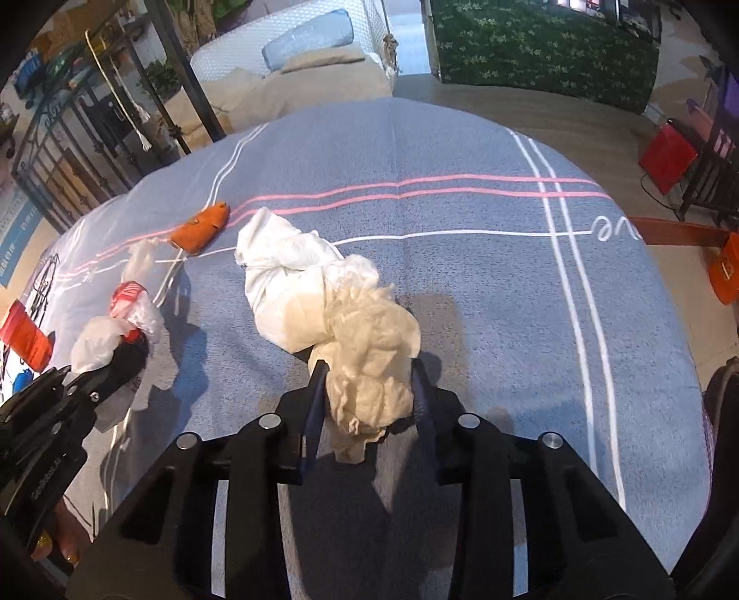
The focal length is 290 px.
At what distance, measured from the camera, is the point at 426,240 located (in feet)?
0.54

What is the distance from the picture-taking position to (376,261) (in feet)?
0.54

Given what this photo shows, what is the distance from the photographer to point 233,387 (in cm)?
14.0

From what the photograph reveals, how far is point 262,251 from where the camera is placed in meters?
0.16

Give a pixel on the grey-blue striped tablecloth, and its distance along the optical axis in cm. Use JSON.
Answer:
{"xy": [462, 277], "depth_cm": 14.7}

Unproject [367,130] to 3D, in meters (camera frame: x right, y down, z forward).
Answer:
(-0.005, -0.168, 0.248)

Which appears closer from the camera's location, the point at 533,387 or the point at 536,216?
the point at 533,387

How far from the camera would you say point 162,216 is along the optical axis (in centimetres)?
26.9

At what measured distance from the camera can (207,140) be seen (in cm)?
96.1

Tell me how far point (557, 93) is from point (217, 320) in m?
2.28

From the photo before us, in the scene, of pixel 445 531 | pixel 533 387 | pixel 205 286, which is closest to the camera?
pixel 445 531

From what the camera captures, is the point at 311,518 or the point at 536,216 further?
the point at 536,216

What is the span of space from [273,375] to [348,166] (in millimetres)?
172

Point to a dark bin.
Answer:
(725,393)

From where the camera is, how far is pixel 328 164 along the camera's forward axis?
22.7 cm

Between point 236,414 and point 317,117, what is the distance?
1.076 feet

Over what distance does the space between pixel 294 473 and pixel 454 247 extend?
0.14m

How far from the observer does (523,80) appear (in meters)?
1.26

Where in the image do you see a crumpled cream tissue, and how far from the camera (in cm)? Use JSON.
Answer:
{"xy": [370, 351], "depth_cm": 10.4}

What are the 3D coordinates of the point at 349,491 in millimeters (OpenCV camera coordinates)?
(-10, 84, 104)
